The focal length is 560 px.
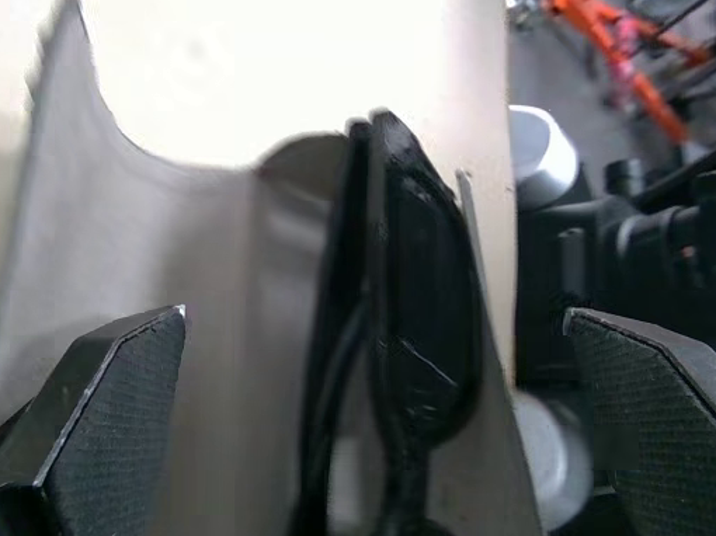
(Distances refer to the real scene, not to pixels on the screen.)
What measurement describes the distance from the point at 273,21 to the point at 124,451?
0.478 ft

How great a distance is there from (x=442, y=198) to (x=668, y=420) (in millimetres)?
65

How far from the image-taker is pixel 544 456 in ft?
0.993

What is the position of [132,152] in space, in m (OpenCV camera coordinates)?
(-0.054, -0.028, 0.130)

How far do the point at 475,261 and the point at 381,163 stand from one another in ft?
0.113

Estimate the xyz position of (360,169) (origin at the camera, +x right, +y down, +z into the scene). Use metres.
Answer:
(0.001, -0.020, 0.114)

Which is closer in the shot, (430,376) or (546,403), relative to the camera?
(430,376)

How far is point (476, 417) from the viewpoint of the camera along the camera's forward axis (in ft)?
0.349

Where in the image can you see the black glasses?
[400, 352]

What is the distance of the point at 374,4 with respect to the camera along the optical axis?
0.682 feet

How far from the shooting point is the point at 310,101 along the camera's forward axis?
172 millimetres

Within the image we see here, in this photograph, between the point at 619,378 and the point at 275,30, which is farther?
the point at 275,30

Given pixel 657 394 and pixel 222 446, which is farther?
pixel 222 446

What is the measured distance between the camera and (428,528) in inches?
3.68

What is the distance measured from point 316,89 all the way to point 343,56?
21 mm

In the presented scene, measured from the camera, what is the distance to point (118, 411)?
0.071m

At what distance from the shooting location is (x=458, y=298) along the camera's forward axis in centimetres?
11.5

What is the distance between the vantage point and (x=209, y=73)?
153mm
